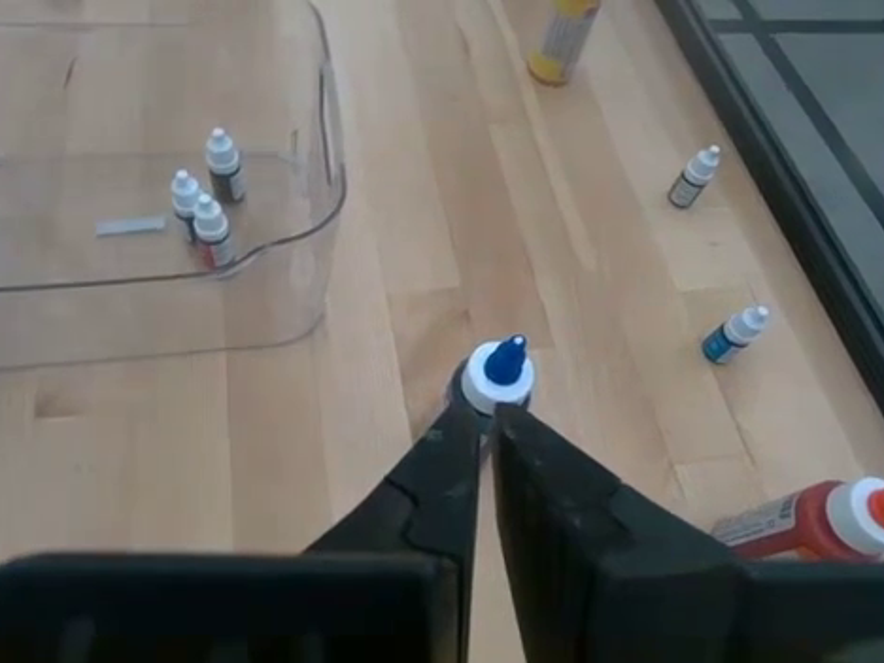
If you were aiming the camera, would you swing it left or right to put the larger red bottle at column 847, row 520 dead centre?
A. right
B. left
A

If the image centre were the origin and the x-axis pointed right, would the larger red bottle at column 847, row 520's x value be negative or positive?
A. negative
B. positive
B

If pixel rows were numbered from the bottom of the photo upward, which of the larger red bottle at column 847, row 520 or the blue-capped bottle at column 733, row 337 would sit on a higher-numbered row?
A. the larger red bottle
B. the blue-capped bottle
B

